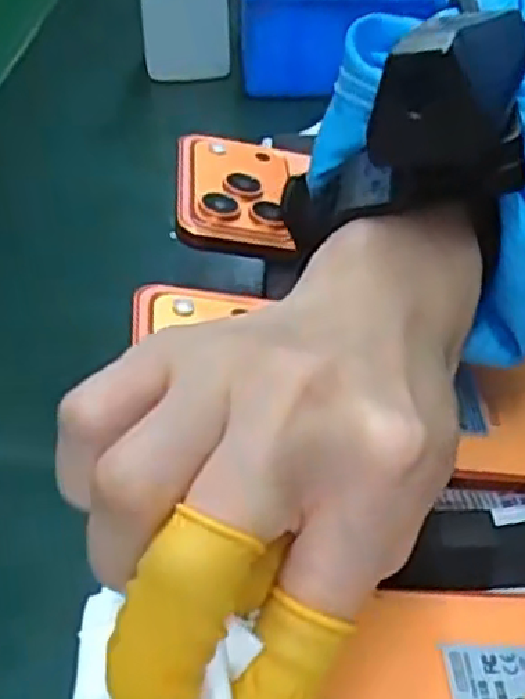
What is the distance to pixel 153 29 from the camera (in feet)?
1.68

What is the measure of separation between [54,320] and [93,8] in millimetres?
309

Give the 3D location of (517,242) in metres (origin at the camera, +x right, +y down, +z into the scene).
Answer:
(0.077, -0.032, 0.260)

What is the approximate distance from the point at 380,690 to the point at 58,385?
193mm

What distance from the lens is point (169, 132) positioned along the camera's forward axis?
485 millimetres

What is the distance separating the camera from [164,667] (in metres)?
0.15

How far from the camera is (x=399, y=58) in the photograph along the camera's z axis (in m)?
0.22

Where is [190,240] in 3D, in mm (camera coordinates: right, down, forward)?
(-28, -42, 339)

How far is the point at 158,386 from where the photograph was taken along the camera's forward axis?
186mm

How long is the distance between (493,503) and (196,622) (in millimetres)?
161

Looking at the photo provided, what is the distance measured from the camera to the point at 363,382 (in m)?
0.18

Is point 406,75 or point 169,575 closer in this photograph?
point 169,575

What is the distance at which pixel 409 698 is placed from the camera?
0.21 metres

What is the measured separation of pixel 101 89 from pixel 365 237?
33.7 centimetres

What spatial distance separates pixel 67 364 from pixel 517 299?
0.610 feet

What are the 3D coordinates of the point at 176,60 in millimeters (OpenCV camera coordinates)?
(-51, -171, 529)

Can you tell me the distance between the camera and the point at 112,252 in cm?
39.9

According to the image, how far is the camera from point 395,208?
253 millimetres

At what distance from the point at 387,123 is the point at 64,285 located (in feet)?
0.66
